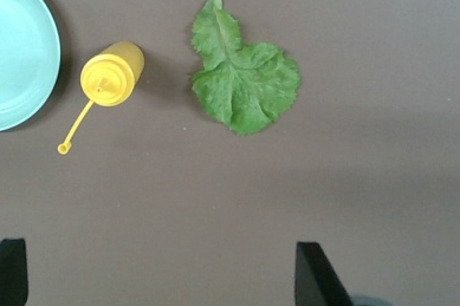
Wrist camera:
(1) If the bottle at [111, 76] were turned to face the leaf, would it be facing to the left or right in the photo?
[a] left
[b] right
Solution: [b]
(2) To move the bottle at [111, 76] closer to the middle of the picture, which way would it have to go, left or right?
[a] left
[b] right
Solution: [b]
